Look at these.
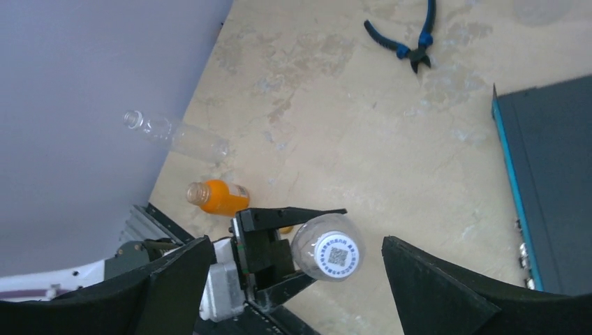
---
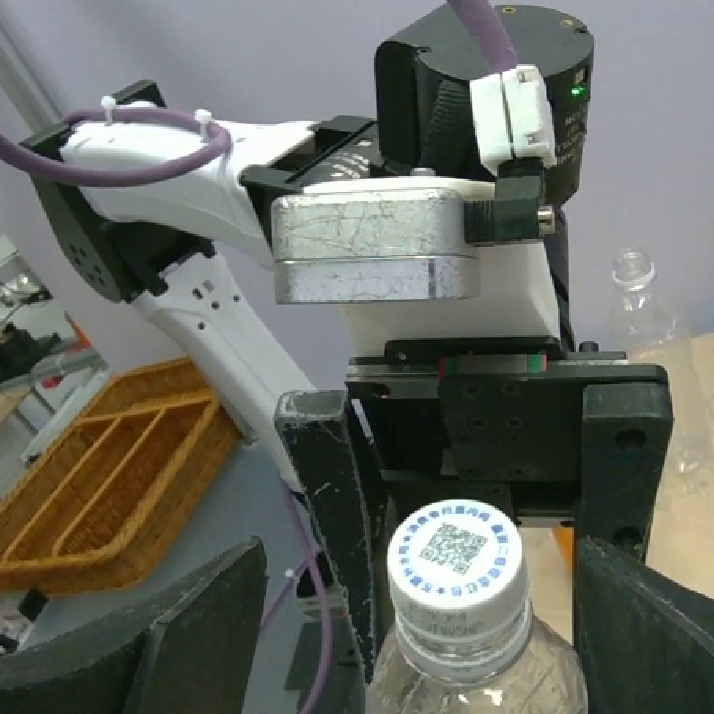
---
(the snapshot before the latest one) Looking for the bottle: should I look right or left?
left
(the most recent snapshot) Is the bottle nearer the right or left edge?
right
